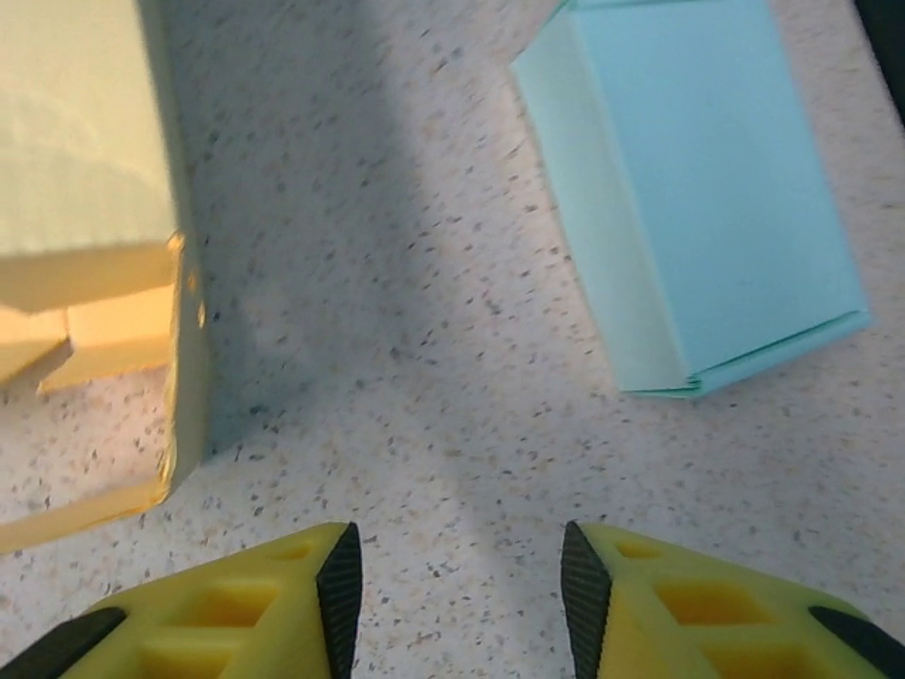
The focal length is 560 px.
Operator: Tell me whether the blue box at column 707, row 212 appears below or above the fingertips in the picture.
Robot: Above
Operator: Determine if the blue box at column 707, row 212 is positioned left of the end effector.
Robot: No
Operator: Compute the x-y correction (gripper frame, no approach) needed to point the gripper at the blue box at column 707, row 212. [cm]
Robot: 9.4 centimeters right, 2.5 centimeters up
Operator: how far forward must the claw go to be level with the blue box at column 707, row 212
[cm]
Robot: 14.2 centimeters
